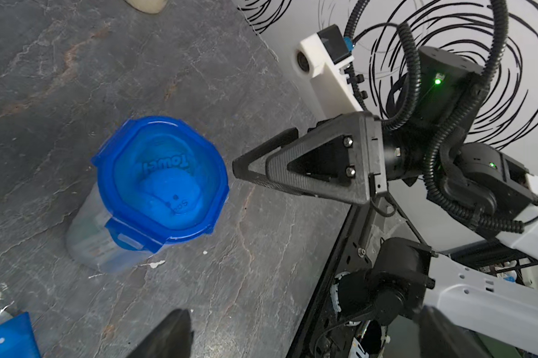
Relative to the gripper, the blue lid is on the left.
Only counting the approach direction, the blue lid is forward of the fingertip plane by four inches.
